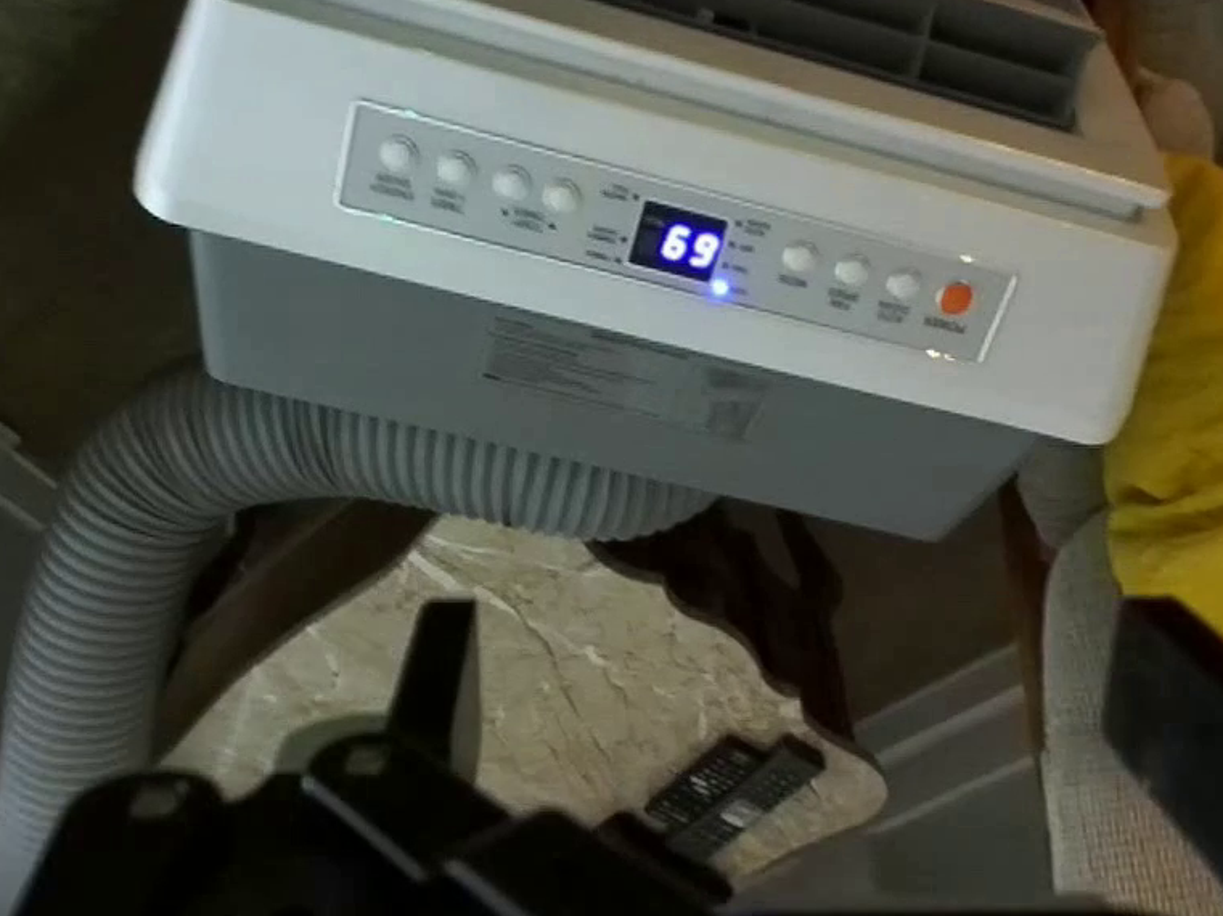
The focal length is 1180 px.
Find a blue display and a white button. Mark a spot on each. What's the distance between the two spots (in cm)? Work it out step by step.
Blue display: at (675, 248), depth ≈ 54.3 cm
White button: at (397, 151), depth ≈ 51.9 cm
Gap across the image ≈ 13.0 cm
Depth gap = 54.3 - 51.9 = 2.4 cm
Distance = √(gap across the image² + depth gap²) = √(13.0² + 2.4²) = 13.2 cm
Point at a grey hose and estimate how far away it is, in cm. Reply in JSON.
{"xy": [211, 449], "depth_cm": 89.5}
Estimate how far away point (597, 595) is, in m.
1.048
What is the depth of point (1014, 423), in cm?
58.3
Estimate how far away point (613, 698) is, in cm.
112.0
